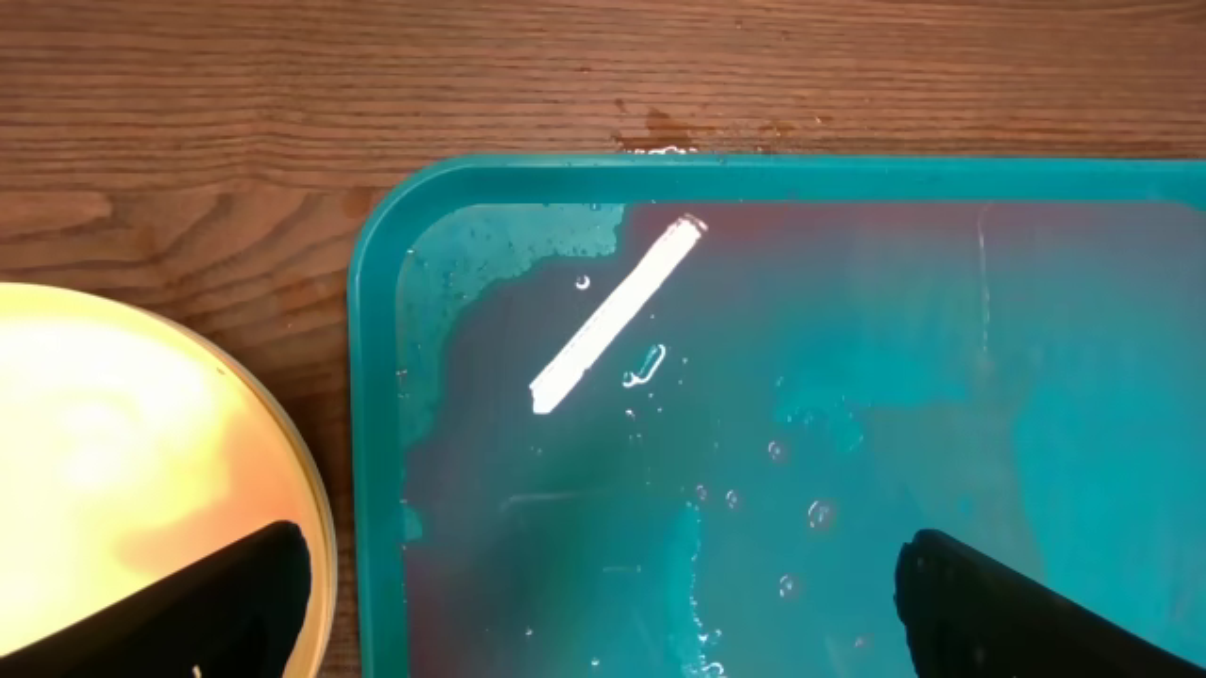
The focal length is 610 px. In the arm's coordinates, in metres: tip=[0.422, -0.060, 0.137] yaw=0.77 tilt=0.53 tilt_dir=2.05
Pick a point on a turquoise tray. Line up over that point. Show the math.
Turquoise tray: pixel (483, 208)
Where the gripper would land: (541, 445)
Error right in the image ≈ -0.023 m
Error up in the image ≈ 0.089 m
Image right, in the arm's axes = (cos(yaw), sin(yaw)) = (cos(0.77), sin(0.77)) = (0.718, 0.696)
Image up, in the arm's axes = (-sin(yaw), cos(yaw)) = (-0.696, 0.718)
Move = error right · image right + error up · image up = -0.023 · (0.718, 0.696) + 0.089 · (-0.696, 0.718) = (-0.078, 0.048) m
Target = tip + move = (0.422, -0.060) + (-0.078, 0.048) = (0.344, -0.012) m
Distance to move = √((-0.078)² + 0.048²) = 0.092 m
Already lined up (within 0.02 m)? 0.092 ≥ 0.02, so no
